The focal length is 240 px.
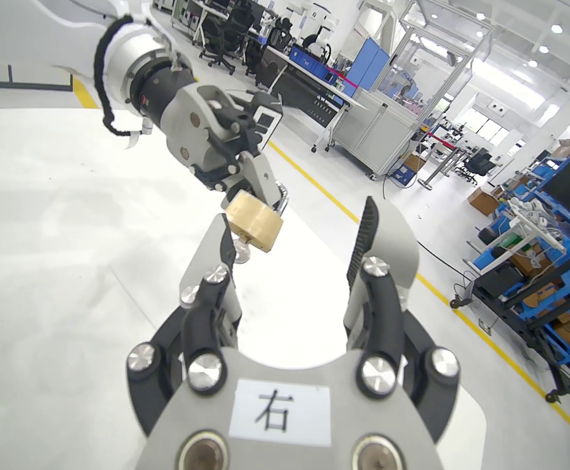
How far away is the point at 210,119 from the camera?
0.178 meters

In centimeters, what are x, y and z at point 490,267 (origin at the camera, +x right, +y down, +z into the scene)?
(231.4, 37.1, 253.4)

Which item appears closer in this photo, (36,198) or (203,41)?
(36,198)

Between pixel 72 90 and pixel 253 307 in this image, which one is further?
pixel 72 90

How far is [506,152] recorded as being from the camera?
5155 mm

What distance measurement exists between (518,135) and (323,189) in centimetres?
588.8

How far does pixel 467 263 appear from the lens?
270.9 cm

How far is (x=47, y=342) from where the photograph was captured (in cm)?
23.9

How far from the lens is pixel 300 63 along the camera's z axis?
281.6 centimetres

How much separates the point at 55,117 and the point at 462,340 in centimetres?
247.2

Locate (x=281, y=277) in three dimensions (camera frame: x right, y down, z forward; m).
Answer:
(-0.004, 0.075, 0.427)

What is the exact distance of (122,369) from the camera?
0.843 ft

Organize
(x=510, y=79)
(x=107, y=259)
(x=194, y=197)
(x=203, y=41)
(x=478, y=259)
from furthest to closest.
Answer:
(x=510, y=79) → (x=203, y=41) → (x=478, y=259) → (x=194, y=197) → (x=107, y=259)

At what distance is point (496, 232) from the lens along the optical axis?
11.814 feet

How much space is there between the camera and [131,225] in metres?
0.368

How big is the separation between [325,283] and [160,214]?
33.3 centimetres

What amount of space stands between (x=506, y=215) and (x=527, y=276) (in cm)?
189.4

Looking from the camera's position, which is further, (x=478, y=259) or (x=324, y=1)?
(x=324, y=1)

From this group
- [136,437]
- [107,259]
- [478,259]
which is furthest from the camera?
[478,259]

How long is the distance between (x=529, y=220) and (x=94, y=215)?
11.230 ft

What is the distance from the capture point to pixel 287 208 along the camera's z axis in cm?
57.3

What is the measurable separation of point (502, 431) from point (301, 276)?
1.877 metres

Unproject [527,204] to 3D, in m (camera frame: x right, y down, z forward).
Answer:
(2.723, -0.329, 2.415)
